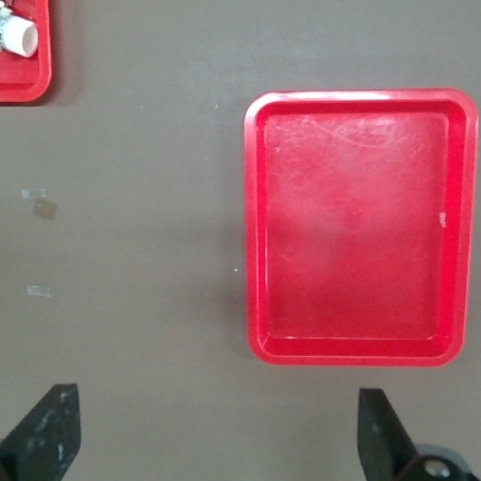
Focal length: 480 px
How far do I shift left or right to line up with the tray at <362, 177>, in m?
right by 0.145
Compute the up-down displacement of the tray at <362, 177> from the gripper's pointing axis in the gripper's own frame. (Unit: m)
up by 0.069
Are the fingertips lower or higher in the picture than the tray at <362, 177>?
lower
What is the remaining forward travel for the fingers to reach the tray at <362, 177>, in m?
0.420
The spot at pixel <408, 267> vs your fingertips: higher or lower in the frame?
higher
